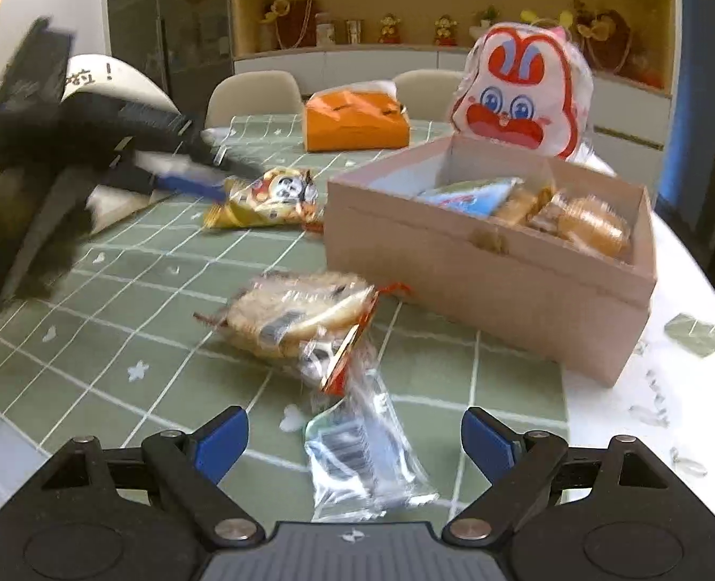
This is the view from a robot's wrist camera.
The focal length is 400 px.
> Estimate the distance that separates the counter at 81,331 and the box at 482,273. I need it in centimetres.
25.9
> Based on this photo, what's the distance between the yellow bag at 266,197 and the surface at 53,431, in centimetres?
26.0
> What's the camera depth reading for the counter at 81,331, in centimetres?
22.5
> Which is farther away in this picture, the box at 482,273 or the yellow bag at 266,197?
yellow bag
